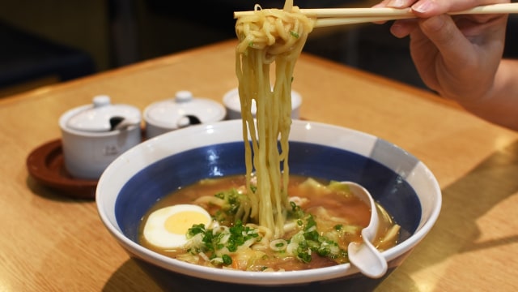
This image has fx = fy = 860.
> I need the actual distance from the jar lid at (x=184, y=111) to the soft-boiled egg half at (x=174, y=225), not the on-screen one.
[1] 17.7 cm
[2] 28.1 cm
[1]
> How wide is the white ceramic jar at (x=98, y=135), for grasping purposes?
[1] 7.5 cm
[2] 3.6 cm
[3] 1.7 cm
[1]
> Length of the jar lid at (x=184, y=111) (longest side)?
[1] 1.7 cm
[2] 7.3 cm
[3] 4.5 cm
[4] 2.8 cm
[2]
